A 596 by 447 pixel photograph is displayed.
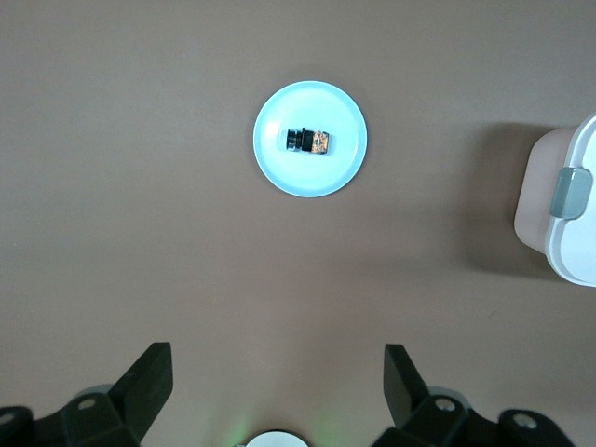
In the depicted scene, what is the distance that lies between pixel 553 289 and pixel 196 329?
2.153ft

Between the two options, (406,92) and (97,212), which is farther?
(97,212)

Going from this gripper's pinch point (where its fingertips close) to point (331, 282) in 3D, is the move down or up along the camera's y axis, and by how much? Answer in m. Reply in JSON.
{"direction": "down", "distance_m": 0.037}

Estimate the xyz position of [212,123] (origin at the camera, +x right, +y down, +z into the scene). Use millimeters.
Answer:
(-148, -175, 607)

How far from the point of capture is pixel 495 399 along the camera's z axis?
0.688m

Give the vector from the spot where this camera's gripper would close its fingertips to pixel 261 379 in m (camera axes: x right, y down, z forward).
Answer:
(-0.066, 0.231, 0.530)

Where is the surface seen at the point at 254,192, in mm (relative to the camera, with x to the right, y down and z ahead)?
(-80, -61, 627)

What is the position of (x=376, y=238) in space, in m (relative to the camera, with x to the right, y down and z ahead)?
(0.133, 0.020, 0.636)

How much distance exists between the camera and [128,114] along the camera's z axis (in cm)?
60.8

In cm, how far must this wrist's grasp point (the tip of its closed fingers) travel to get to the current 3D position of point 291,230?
47.7

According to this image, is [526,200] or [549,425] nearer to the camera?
[549,425]

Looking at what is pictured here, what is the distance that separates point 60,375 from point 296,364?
470 mm

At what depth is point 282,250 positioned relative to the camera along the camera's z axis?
2.116ft

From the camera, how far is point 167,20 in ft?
1.897

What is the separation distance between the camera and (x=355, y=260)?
2.114 ft

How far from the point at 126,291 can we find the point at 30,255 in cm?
18.8

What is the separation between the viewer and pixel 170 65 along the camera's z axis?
59.1cm

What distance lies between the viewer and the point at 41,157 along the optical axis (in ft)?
2.056

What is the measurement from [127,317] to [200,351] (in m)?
0.153

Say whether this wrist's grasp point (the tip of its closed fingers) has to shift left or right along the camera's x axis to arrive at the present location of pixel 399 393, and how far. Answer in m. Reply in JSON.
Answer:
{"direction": "right", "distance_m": 0.045}

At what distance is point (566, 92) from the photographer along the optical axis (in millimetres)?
580

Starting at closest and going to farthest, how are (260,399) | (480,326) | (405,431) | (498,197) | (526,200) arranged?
(405,431) → (526,200) → (498,197) → (480,326) → (260,399)

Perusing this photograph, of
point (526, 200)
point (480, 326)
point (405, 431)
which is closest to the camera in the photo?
point (405, 431)

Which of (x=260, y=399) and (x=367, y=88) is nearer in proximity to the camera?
(x=367, y=88)

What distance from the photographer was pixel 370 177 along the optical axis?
0.616 meters

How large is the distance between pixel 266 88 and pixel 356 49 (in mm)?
157

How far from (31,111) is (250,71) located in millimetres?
383
